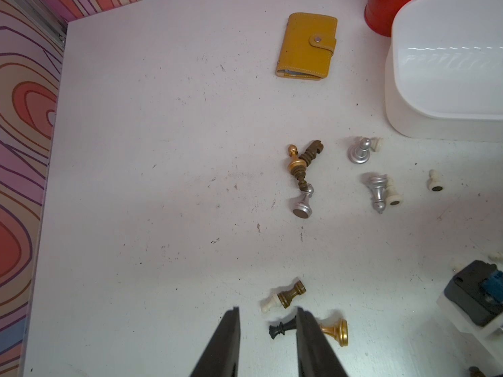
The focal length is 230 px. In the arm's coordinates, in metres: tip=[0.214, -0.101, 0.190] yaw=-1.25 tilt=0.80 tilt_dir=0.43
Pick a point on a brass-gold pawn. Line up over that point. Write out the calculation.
Brass-gold pawn: pixel (285, 295)
Going straight down, the gripper lands at: (283, 295)
Gap right in the picture ≈ 0.003 m
Gap up in the picture ≈ 0.000 m
Picture right, in the arm's axes = (cos(yaw), sin(yaw)) = (cos(-1.25), sin(-1.25)) = (0.315, -0.949)
Picture up, in the arm's axes = (-sin(yaw), cos(yaw)) = (0.949, 0.315)
Move = gap right * picture right + gap up * picture up = 0.003 * (0.315, -0.949) + 0.000 * (0.949, 0.315) = (0.001, -0.003) m
Target = tip + move = (0.214, -0.101) + (0.001, -0.003) = (0.215, -0.104) m
Distance to move = sqrt(0.001^2 + (-0.003)^2) = 0.003 m
Lined up before the move (within 0.02 m)? 0.003 < 0.02, so yes
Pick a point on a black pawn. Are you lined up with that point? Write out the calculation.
Black pawn: pixel (279, 329)
Going straight down, the gripper lands at: (283, 295)
Gap right in the picture ≈ -0.006 m
Gap up in the picture ≈ -0.033 m
Picture right, in the arm's axes = (cos(yaw), sin(yaw)) = (cos(-1.25), sin(-1.25)) = (0.315, -0.949)
Picture up, in the arm's axes = (-sin(yaw), cos(yaw)) = (0.949, 0.315)
Move = gap right * picture right + gap up * picture up = -0.006 * (0.315, -0.949) + (-0.033) * (0.949, 0.315) = (-0.033, -0.005) m
Target = tip + move = (0.214, -0.101) + (-0.033, -0.005) = (0.181, -0.106) m
Distance to move = sqrt((-0.033)^2 + (-0.005)^2) = 0.033 m
Lined up (within 0.02 m)? 0.033 >= 0.02, so no
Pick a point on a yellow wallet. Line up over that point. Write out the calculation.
Yellow wallet: pixel (310, 41)
Going straight down, the gripper lands at: (283, 295)
Gap right in the picture ≈ 0.052 m
Gap up in the picture ≈ 0.335 m
Picture right, in the arm's axes = (cos(yaw), sin(yaw)) = (cos(-1.25), sin(-1.25)) = (0.315, -0.949)
Picture up, in the arm's axes = (-sin(yaw), cos(yaw)) = (0.949, 0.315)
Move = gap right * picture right + gap up * picture up = 0.052 * (0.315, -0.949) + 0.335 * (0.949, 0.315) = (0.334, 0.056) m
Target = tip + move = (0.214, -0.101) + (0.334, 0.056) = (0.548, -0.045) m
Distance to move = sqrt(0.334^2 + 0.056^2) = 0.339 m
Lined up before the move (within 0.02 m)? 0.339 >= 0.02, so no
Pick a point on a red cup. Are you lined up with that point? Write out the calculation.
Red cup: pixel (379, 25)
Going straight down, the gripper lands at: (283, 295)
Gap right in the picture ≈ 0.157 m
Gap up in the picture ≈ 0.355 m
Picture right, in the arm's axes = (cos(yaw), sin(yaw)) = (cos(-1.25), sin(-1.25)) = (0.315, -0.949)
Picture up, in the arm's axes = (-sin(yaw), cos(yaw)) = (0.949, 0.315)
Move = gap right * picture right + gap up * picture up = 0.157 * (0.315, -0.949) + 0.355 * (0.949, 0.315) = (0.386, -0.037) m
Target = tip + move = (0.214, -0.101) + (0.386, -0.037) = (0.600, -0.138) m
Distance to move = sqrt(0.386^2 + (-0.037)^2) = 0.388 m
Lined up (within 0.02 m)? 0.388 >= 0.02, so no
